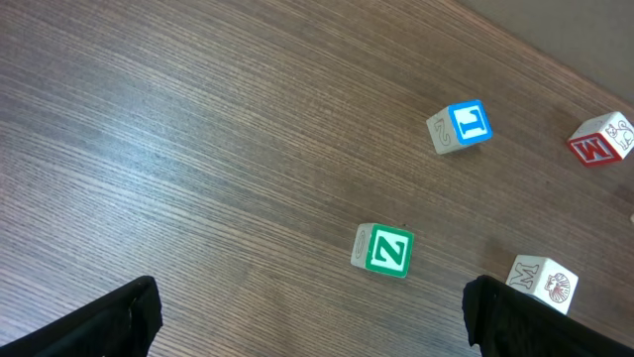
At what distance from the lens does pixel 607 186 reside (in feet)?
0.957

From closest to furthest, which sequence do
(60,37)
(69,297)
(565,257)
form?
(69,297)
(60,37)
(565,257)

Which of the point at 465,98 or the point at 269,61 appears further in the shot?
the point at 465,98

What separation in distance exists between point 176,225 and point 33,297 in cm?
9.1

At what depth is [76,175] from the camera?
0.690 ft

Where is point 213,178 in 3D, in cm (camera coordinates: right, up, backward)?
(-7.4, 0.0, -22.7)

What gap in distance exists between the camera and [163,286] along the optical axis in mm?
209

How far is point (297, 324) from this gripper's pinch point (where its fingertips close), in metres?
0.142

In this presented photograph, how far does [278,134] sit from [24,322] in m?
0.196

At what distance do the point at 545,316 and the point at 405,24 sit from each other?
0.890 ft

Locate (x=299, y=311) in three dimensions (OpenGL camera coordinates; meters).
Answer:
(-0.013, -0.092, -0.222)

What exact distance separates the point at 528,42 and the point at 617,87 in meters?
0.104

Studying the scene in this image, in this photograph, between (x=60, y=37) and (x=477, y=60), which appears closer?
(x=60, y=37)

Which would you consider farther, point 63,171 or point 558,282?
point 558,282

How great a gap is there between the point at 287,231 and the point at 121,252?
0.109 metres

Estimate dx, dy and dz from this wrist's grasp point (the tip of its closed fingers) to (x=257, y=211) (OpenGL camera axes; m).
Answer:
(-0.043, 0.011, -0.133)

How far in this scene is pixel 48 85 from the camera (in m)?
0.217

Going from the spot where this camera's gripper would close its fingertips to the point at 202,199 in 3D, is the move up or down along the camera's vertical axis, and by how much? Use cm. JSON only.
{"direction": "up", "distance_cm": 2.0}

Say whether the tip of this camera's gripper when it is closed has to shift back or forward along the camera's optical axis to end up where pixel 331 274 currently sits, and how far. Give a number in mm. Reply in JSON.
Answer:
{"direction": "forward", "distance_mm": 136}

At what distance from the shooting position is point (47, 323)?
0.193 m

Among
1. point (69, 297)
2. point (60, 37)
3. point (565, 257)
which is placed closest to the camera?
point (69, 297)

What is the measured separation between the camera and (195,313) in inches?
8.25

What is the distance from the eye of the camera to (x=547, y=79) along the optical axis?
300mm

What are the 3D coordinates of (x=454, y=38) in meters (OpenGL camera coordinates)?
(0.122, 0.127, -0.288)

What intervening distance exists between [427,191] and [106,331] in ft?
0.754

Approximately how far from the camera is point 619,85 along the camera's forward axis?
1.035ft

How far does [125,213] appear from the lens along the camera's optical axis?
0.212m
